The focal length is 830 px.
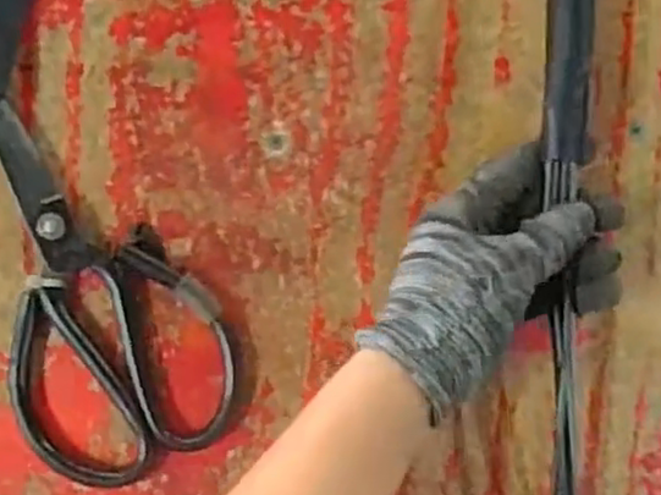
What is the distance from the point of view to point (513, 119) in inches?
16.91

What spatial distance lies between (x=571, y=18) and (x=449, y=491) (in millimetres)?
229

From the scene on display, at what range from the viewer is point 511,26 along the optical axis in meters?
0.434

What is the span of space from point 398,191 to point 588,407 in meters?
0.146

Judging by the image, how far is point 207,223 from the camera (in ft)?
1.370

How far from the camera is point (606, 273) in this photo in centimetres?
38.6

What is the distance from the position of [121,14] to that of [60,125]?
0.061 metres

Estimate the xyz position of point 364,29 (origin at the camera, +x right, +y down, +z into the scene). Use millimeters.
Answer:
(16, -105, 430)

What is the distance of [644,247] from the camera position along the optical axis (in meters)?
0.434

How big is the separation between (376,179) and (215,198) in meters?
0.081

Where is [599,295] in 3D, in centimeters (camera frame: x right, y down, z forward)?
(12.2, 2.3, 38.9)

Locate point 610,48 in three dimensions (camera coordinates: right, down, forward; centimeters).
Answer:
(13.6, -9.5, 43.5)

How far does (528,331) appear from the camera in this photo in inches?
16.48

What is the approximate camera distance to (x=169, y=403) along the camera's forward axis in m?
0.410

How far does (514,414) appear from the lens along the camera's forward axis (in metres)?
0.420

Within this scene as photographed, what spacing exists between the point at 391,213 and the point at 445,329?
3.86 inches

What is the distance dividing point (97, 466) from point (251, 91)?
0.203 m

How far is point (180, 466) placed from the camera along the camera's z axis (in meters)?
0.405
